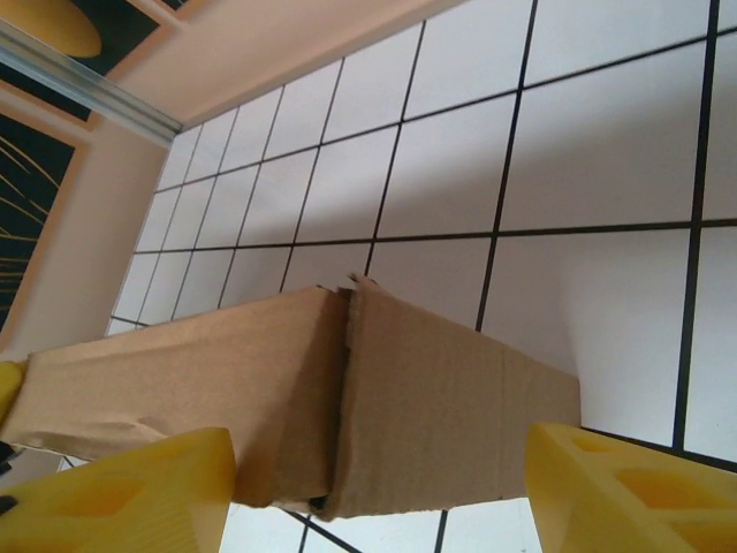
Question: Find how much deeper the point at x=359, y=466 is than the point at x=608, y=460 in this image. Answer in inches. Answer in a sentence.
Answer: The extra depth of the point at x=359, y=466 over the point at x=608, y=460 is 0.9 inches.

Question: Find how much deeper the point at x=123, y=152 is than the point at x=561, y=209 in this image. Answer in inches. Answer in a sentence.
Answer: The extra depth of the point at x=123, y=152 over the point at x=561, y=209 is 19.0 inches.

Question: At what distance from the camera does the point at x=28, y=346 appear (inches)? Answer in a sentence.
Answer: The camera is separated from the point at x=28, y=346 by 25.2 inches.

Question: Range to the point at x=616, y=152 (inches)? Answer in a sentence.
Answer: The point at x=616, y=152 appears at a camera distance of 9.3 inches.

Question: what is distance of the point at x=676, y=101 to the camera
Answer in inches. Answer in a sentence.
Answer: The camera sees the point at x=676, y=101 at a depth of 8.8 inches.

